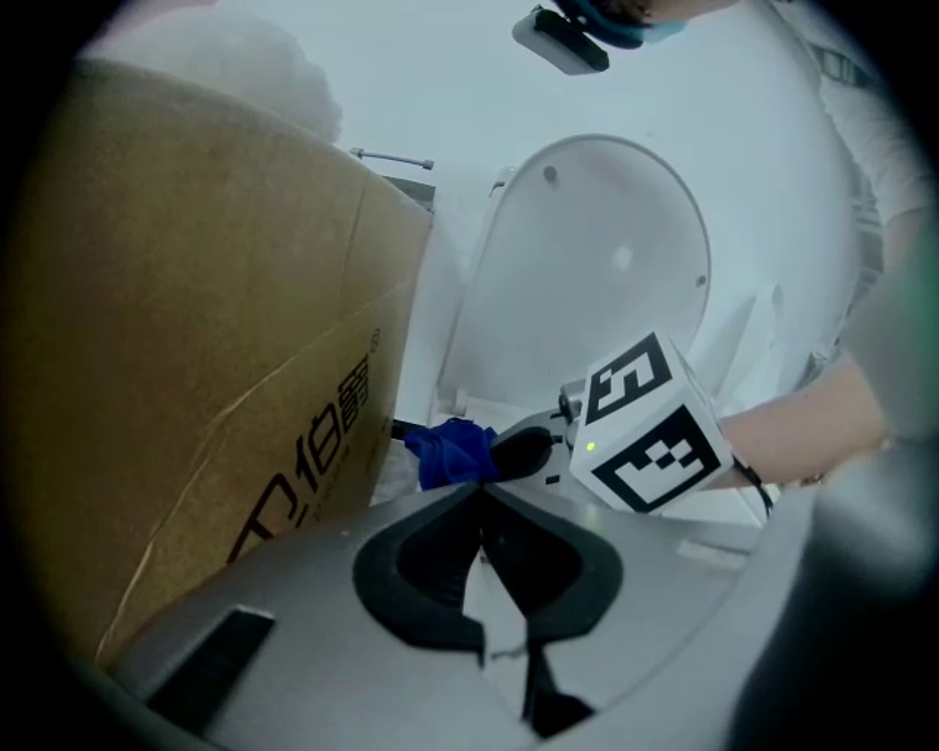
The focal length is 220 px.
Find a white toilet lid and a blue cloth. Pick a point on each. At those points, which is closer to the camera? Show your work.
White toilet lid: pixel (594, 257), depth ≈ 22.8 cm
Blue cloth: pixel (451, 452), depth ≈ 17.9 cm
Depths: 17.9 < 22.8
Closer: blue cloth
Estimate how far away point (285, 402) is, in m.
0.124
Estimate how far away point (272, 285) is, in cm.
8.7
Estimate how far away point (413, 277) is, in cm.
40.4
